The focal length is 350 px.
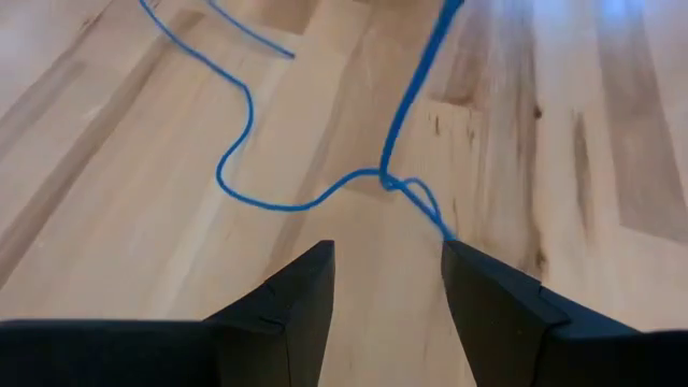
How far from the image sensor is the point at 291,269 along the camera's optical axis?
3.20 inches

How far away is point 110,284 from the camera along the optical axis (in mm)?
155

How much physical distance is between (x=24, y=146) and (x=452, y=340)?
0.238 metres

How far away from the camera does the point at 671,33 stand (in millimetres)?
290

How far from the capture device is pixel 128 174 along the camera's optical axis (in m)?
0.180

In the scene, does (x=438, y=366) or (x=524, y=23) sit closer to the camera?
(x=438, y=366)

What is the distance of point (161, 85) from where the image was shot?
20.8 cm

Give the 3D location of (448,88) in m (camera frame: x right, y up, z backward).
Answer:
(0.069, 0.073, -0.234)

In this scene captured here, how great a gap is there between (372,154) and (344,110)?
1.40 inches

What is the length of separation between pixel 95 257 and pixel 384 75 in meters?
0.193

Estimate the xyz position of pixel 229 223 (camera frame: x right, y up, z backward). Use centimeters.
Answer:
(-5.9, -1.3, -17.5)

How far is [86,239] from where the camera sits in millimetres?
163

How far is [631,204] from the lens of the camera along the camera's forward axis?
20.8 centimetres

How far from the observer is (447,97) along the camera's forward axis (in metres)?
0.230

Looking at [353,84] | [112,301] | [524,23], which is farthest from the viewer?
[524,23]

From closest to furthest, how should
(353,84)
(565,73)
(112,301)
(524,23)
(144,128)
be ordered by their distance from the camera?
1. (112,301)
2. (144,128)
3. (353,84)
4. (565,73)
5. (524,23)

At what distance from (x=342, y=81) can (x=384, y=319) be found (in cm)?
14.9

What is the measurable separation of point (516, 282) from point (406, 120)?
6.28 inches

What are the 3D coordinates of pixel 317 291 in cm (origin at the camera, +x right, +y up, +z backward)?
(-0.7, -2.2, -7.9)

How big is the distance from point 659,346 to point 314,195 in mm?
161

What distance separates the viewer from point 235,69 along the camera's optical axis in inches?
8.67

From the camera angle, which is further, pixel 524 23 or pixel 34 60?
pixel 524 23

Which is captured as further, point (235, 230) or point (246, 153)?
point (246, 153)
